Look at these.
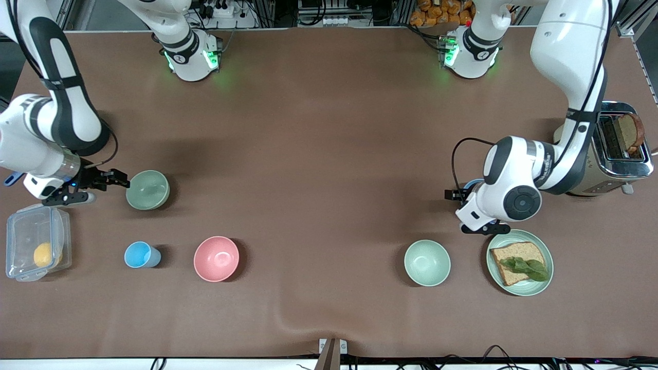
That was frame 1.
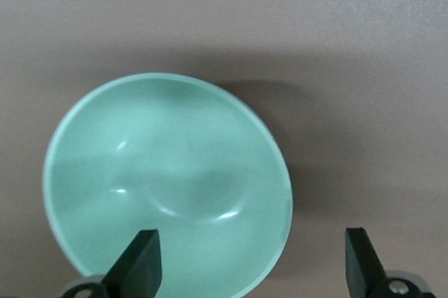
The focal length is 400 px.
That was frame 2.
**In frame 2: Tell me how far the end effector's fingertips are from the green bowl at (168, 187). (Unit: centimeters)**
~11.8 cm

